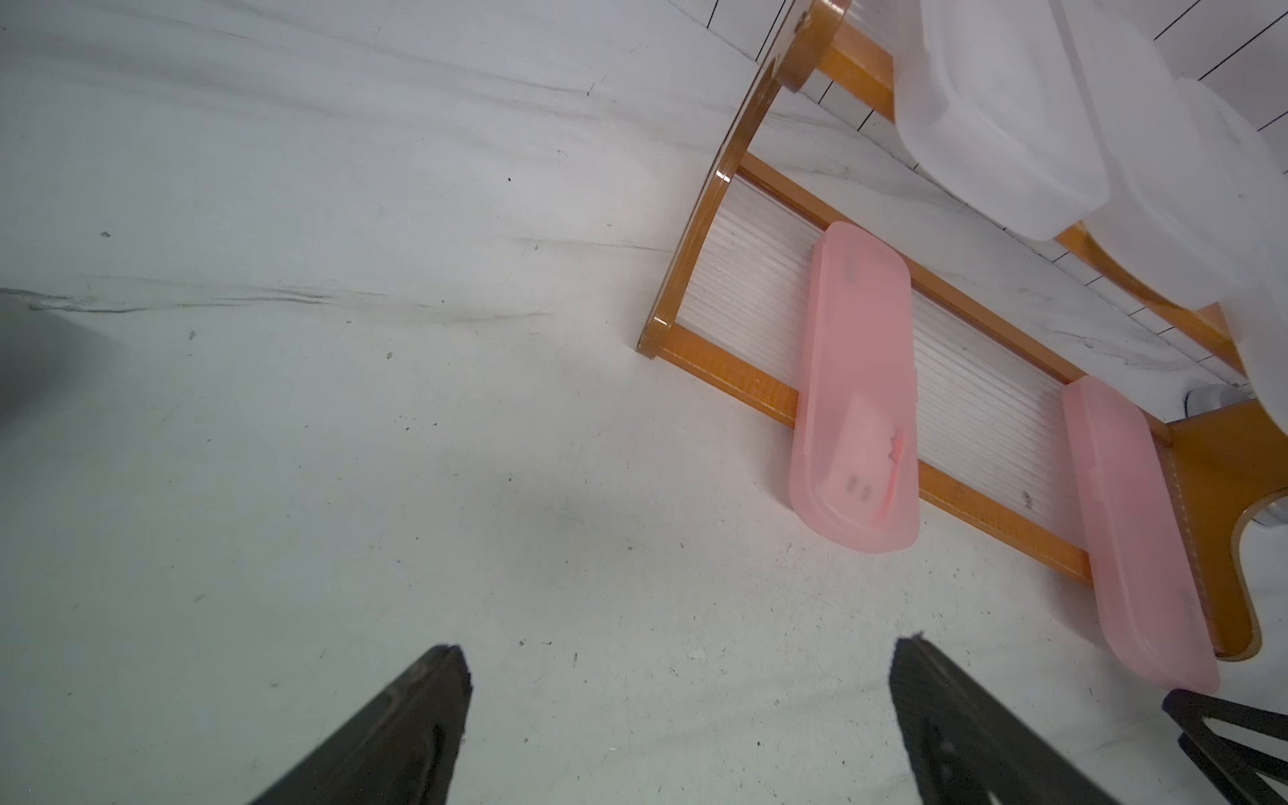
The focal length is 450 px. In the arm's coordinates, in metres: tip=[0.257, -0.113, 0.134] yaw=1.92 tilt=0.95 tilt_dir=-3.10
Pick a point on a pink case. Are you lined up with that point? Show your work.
Pink case: pixel (856, 412)
Spot straight below the gripper: (556, 637)
Gap right in the picture ~ 0.152 m
Gap up in the picture ~ 0.107 m
Picture right, in the arm's axes = (cos(yaw), sin(yaw)) = (cos(1.92), sin(1.92)) = (-0.342, 0.940)
Picture up, in the arm's axes = (-sin(yaw), cos(yaw)) = (-0.940, -0.342)
Move = gap right * picture right + gap up * picture up = 0.152 * (-0.342, 0.940) + 0.107 * (-0.940, -0.342) = (-0.153, 0.106) m
Target = tip + move = (0.257, -0.113) + (-0.153, 0.106) = (0.104, -0.007) m
Distance to move = sqrt((-0.153)**2 + 0.106**2) = 0.186 m
Lined up (within 0.02 m)? 0.186 >= 0.02, so no
